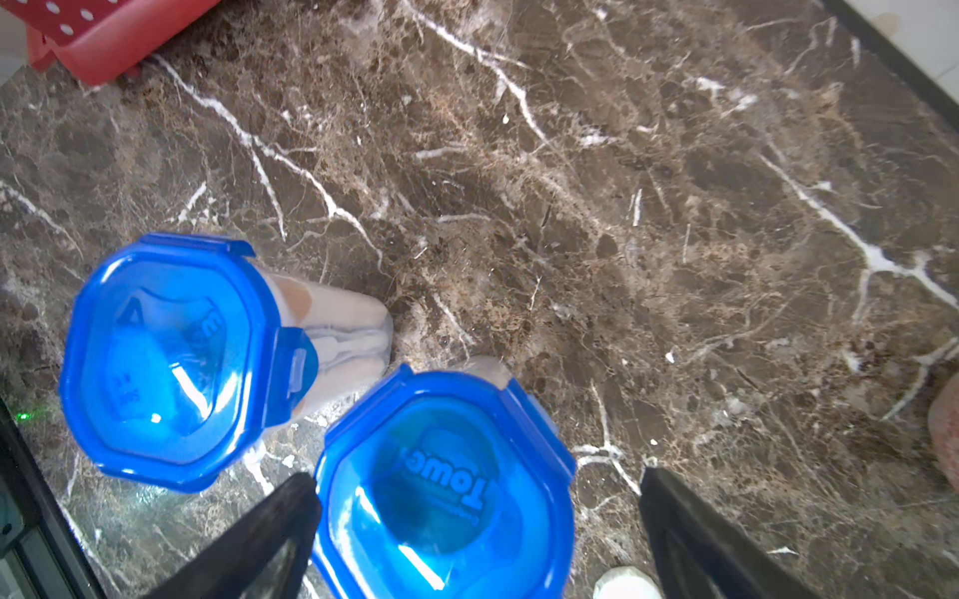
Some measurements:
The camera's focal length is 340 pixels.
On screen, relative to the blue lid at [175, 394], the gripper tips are lower.
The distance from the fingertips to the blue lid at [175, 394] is 11 cm.
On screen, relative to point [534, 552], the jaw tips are higher.
